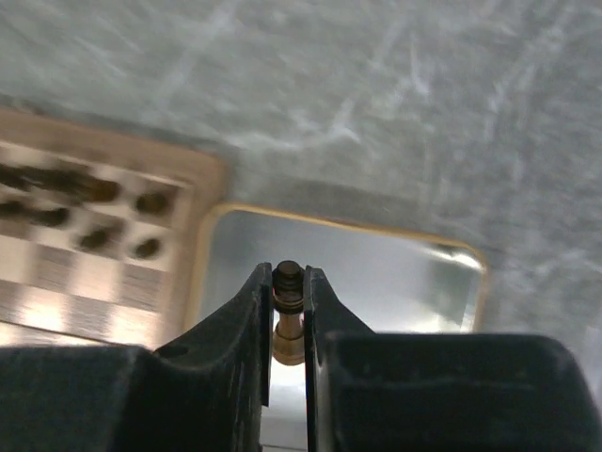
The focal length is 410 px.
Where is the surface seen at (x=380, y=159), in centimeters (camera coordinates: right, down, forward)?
(6.1, -5.1, 31.0)

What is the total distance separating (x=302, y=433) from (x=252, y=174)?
0.20 m

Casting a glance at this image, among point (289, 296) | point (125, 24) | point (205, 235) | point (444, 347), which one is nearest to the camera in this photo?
point (444, 347)

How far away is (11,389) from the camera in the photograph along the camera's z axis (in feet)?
0.11

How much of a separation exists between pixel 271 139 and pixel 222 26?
0.09 m

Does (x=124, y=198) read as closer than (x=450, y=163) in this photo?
Yes

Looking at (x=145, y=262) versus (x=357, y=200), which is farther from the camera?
(x=357, y=200)

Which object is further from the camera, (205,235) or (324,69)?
(324,69)

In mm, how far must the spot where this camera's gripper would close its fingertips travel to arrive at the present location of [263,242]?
163

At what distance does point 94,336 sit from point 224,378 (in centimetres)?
26.9

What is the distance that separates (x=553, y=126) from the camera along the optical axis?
313 millimetres

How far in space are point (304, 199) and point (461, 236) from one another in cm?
12.6

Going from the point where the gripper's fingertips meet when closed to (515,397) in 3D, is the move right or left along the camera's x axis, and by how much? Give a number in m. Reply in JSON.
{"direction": "right", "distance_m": 0.019}

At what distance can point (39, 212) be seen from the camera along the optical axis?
280 mm

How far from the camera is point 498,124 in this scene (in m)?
0.31

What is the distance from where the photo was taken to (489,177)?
0.31 metres

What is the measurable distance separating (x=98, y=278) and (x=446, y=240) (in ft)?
0.83

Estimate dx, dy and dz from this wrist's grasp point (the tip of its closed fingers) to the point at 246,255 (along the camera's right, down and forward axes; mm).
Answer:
(-38, 4, 161)

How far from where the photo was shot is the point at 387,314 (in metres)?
0.32

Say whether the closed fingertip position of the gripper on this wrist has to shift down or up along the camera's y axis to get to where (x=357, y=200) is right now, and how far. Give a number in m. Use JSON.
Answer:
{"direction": "up", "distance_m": 0.038}

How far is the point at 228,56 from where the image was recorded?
0.30 metres

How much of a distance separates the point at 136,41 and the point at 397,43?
0.635 feet

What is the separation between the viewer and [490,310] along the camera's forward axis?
1.054ft

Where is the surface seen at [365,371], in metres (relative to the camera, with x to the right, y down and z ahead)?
(0.005, 0.012, 0.032)

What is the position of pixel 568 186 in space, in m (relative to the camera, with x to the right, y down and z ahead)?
(0.212, -0.031, 0.316)

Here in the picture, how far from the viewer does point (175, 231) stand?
0.28 m

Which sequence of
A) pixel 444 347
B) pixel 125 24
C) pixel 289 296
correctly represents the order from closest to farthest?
pixel 444 347, pixel 289 296, pixel 125 24
